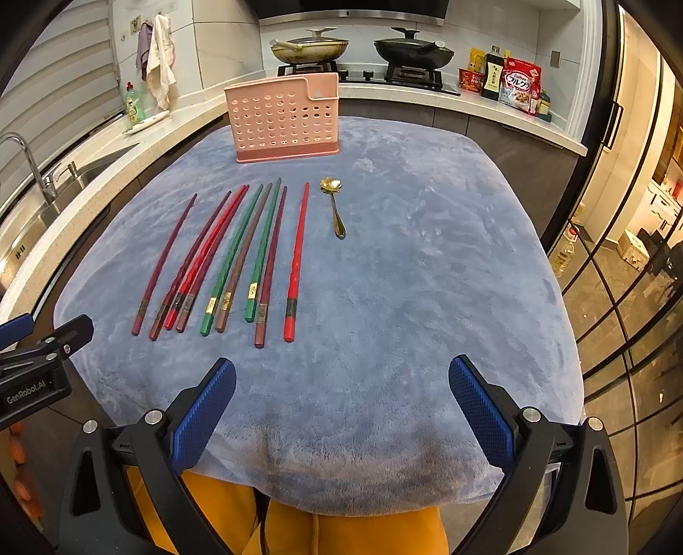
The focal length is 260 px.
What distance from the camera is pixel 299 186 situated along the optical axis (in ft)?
1.16

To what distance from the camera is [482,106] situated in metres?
0.62

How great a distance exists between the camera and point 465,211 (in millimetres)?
323

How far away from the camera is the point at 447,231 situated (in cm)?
29.6

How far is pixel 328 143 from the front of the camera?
0.41 metres

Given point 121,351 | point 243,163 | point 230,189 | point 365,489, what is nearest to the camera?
point 365,489

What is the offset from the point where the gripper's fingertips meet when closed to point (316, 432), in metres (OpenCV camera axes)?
(-0.020, 0.064, 0.034)

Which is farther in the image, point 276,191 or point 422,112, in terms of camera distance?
point 422,112

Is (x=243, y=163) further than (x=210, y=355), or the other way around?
(x=243, y=163)

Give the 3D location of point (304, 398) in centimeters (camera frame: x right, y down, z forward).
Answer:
(-2.9, 8.1, 18.0)

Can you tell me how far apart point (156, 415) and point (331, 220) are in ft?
0.90

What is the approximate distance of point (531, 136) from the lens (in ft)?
2.11

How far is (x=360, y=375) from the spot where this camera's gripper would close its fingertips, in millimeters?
70

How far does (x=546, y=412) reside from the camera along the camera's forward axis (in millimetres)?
161

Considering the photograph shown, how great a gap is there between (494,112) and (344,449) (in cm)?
95.9

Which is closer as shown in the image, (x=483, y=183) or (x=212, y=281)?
(x=212, y=281)

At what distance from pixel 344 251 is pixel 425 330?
116mm

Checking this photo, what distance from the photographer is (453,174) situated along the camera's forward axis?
0.39 m

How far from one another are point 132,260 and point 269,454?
0.30 m

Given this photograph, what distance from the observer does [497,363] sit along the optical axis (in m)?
0.20

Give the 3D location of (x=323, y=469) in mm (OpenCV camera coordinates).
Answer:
(-13, 123, 147)

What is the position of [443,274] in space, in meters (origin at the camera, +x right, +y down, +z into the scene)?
(0.100, -0.012, 0.253)

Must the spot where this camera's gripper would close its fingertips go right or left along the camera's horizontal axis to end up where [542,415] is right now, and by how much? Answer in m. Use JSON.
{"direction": "right", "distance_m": 0.065}

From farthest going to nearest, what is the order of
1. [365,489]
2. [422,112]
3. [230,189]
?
[422,112] → [230,189] → [365,489]

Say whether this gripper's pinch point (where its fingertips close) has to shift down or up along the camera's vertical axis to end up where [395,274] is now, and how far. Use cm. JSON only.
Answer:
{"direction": "up", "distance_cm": 4.8}

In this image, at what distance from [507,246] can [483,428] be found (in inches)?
10.98

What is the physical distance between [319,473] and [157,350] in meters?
0.18
